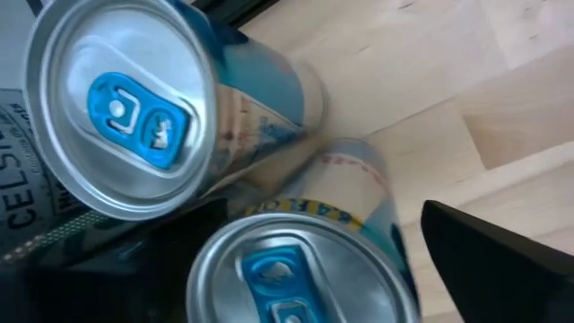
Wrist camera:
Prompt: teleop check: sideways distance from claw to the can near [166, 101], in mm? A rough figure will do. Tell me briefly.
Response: Roughly 34 millimetres left.

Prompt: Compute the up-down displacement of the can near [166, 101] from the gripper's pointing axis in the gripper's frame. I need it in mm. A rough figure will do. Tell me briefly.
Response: Looks like 48 millimetres up.

